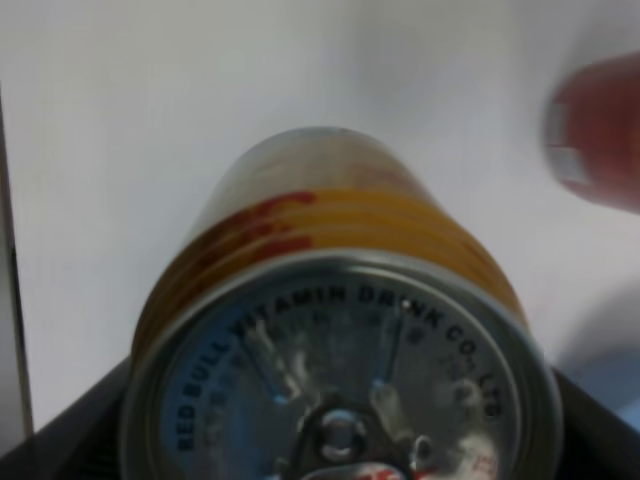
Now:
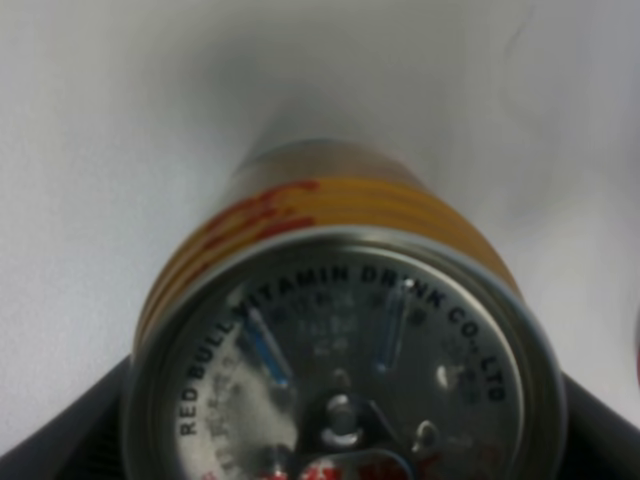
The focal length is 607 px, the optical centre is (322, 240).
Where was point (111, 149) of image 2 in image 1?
[215, 63]
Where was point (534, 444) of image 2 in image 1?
on the gripper
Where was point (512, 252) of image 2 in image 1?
[465, 104]
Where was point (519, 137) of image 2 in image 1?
[459, 29]
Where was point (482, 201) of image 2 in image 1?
[442, 73]
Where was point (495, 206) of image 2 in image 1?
[450, 75]
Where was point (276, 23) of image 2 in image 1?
out of view
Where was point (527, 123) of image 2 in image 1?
[463, 20]
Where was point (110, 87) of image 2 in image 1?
[212, 26]
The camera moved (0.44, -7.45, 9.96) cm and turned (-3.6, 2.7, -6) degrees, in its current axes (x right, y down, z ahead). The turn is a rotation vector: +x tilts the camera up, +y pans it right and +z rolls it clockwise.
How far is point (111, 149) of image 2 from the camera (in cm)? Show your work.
Match in image 1: (215, 63)
Lens distortion: small
Corrected for the turn = (215, 63) rotated by (3.6, -2.7, 6) degrees = (204, 7)
Disparity in y = 7 - 149 = -142 px
Pixels from centre = 7 - 240 = -233 px
Depth = (focal length * move down - pixels from centre * move ahead) / disparity = (607 * (-7.45) - (-233) * 9.96) / (-142) = (-4522.15 - (-2320.68)) / (-142) = -2201.47 / (-142) = 15.5 cm
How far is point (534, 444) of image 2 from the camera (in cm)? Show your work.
Match in image 1: it moves with the camera, so can't triangulate
Depth by eye: about 9.2 cm
